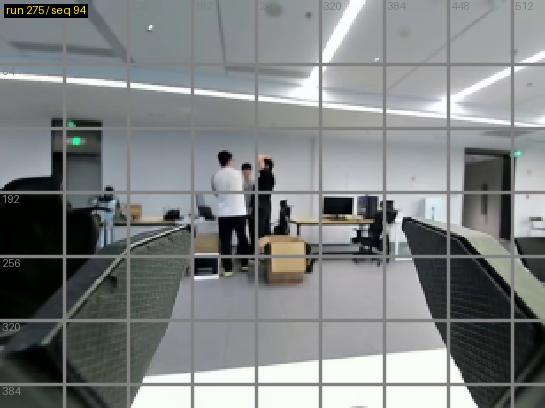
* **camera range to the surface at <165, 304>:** 79 mm
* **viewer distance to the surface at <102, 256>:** 61 mm
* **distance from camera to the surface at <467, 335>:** 64 mm
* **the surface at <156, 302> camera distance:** 73 mm
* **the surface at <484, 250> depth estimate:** 62 mm
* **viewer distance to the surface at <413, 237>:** 89 mm
